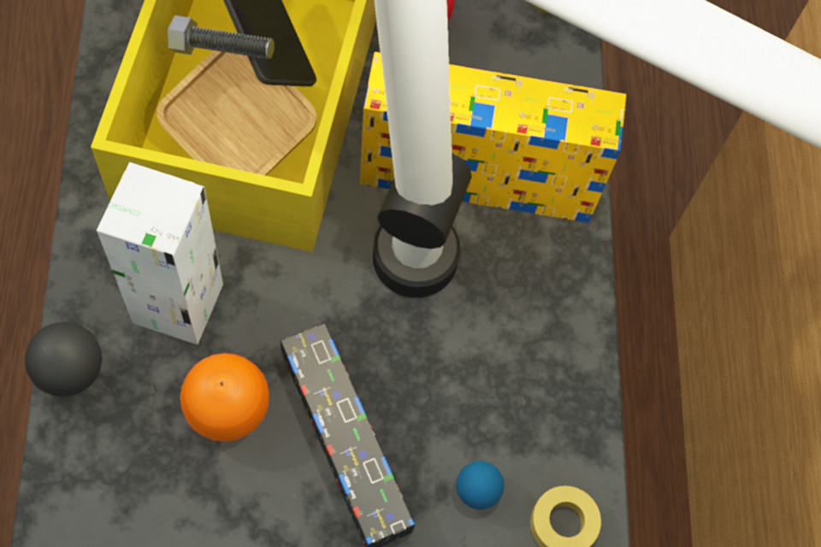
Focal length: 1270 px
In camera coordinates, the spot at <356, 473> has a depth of 111 centimetres.
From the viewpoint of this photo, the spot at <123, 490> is 112 centimetres away.
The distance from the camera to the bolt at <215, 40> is 118 centimetres.
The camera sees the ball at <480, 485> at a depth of 110 centimetres.
